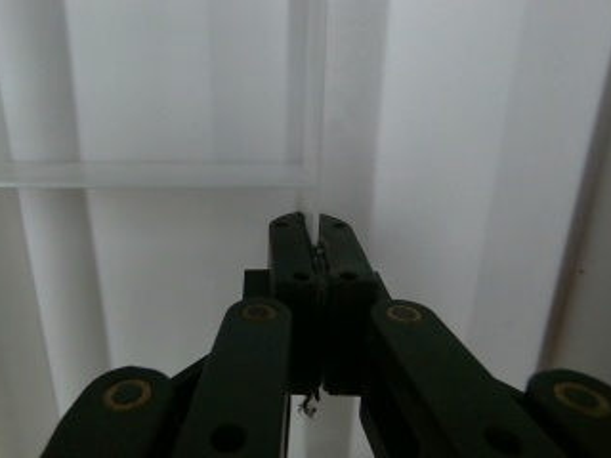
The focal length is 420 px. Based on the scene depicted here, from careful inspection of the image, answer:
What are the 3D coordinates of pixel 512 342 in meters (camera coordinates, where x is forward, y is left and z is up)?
(0.155, -0.074, -0.041)

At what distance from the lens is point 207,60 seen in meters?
0.127

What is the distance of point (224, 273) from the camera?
145mm

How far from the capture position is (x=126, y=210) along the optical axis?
138 millimetres

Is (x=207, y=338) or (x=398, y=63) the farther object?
(x=207, y=338)

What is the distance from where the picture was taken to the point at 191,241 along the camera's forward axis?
0.464 feet

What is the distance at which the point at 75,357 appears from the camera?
156 millimetres

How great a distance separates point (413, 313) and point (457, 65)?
3.45 inches

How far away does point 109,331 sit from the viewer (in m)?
0.152

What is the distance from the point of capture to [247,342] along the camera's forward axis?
0.064m

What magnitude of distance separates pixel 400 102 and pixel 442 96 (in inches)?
0.50

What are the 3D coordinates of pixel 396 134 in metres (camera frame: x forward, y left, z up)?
(0.135, -0.029, 0.030)

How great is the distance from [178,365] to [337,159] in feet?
0.319

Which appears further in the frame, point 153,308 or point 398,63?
point 153,308

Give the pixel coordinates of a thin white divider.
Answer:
(306,115)

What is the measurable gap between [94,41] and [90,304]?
92mm

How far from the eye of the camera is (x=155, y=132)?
13.4 centimetres
